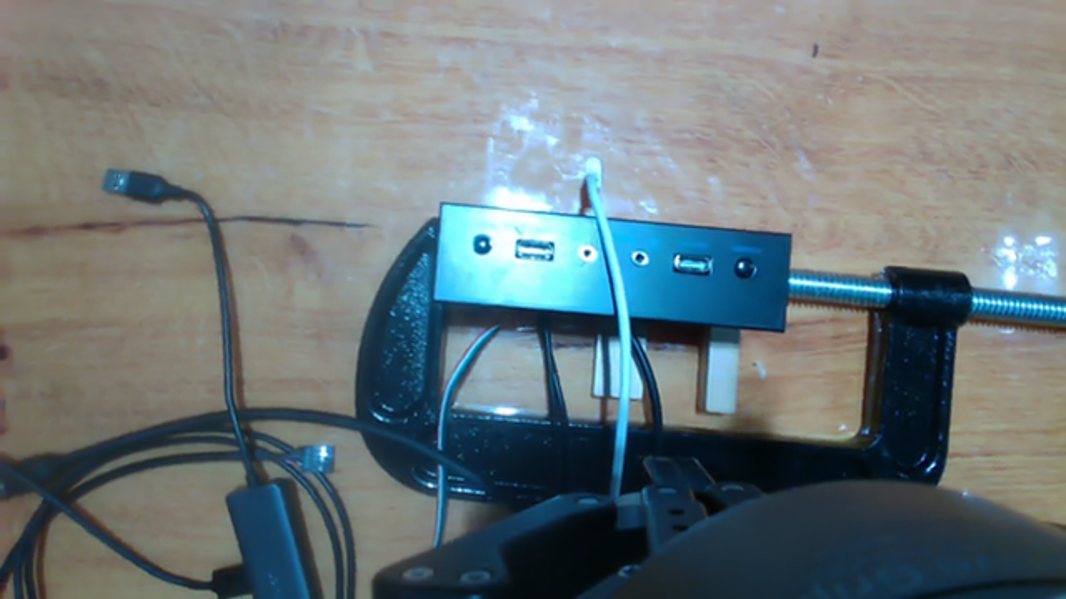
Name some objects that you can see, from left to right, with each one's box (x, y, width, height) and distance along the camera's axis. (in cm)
black USB cable: [103, 170, 157, 318], 38.4 cm
black USB adapter: [227, 479, 94, 120], 36.7 cm
white cable: [433, 326, 67, 221], 36.9 cm
black USB port panel: [433, 205, 358, 126], 31.1 cm
white cable: [585, 158, 48, 340], 34.5 cm

